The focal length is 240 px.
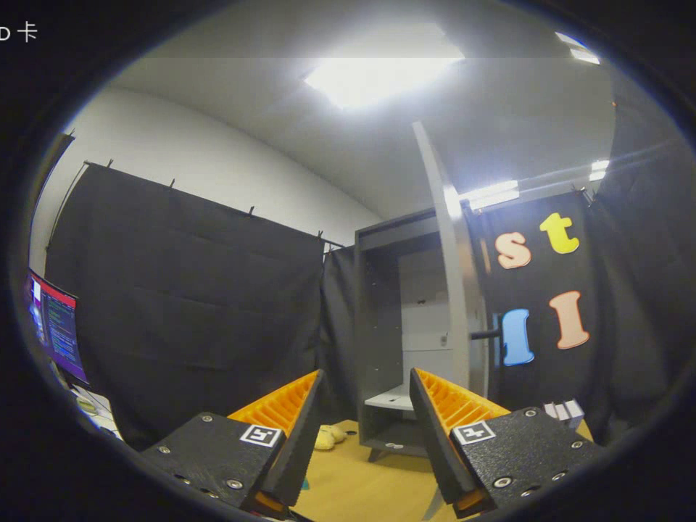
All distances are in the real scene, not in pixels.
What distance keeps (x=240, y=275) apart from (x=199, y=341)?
1.575 feet

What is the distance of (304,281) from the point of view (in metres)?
1.539

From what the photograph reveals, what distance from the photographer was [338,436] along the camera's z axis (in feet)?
2.216

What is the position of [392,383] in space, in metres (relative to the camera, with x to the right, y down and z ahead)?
(0.151, 0.505, 0.742)

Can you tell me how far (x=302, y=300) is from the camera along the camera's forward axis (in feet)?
4.809

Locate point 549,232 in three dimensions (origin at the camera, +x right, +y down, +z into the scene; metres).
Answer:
(1.128, -0.205, 0.977)

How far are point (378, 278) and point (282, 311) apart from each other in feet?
2.406

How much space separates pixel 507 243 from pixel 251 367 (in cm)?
162.2

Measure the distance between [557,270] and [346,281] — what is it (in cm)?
126.9

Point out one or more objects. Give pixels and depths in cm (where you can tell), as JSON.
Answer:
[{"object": "dark handle", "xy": [484, 334]}, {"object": "wooden table", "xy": [366, 483]}, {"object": "small pale grey block", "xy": [562, 412]}, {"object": "lit screen", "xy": [57, 326]}, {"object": "tall grey cabinet", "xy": [384, 319], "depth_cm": 82.1}, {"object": "pale shelf", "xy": [392, 397], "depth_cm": 61.8}]

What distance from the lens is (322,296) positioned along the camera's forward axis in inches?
62.07

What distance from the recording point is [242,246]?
1318mm

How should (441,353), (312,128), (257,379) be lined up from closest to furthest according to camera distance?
(441,353), (257,379), (312,128)

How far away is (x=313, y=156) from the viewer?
7.522 ft

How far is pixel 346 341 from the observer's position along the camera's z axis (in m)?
1.297

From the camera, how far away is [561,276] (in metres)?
0.839

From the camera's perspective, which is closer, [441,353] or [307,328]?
[441,353]

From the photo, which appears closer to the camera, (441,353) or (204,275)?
(441,353)
